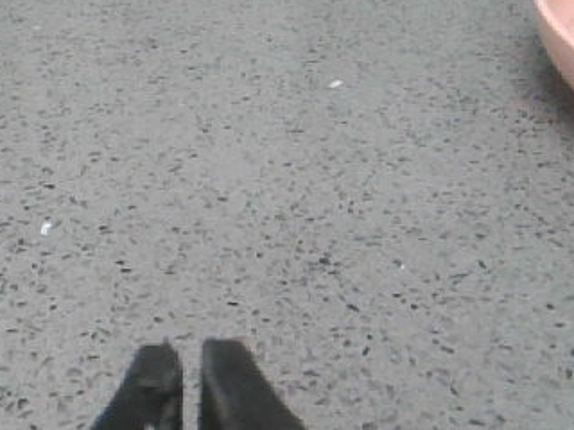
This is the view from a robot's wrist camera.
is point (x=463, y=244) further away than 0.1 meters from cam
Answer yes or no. yes
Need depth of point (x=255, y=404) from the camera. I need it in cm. around 9 centimeters
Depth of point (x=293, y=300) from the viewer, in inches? around 8 inches
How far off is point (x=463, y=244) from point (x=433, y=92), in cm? around 8 centimeters
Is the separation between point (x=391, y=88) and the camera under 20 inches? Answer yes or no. yes
